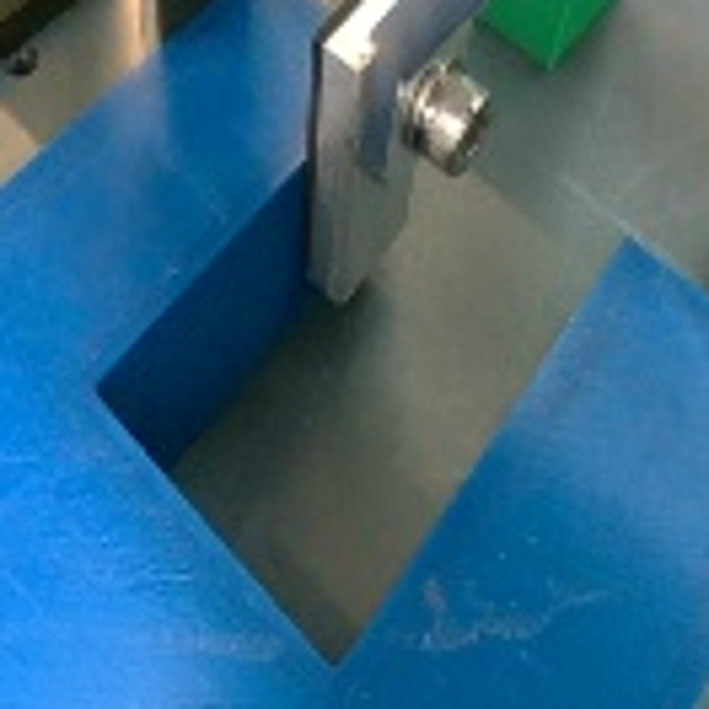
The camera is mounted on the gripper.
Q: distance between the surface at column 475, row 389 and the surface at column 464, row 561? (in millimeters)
50 mm.
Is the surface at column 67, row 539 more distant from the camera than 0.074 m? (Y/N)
Y.
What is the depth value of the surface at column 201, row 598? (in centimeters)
9.2 cm.
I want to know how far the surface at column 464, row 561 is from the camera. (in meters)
0.099 m.
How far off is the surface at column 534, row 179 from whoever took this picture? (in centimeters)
17.0 cm.
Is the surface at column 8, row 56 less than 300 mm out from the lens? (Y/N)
Y.
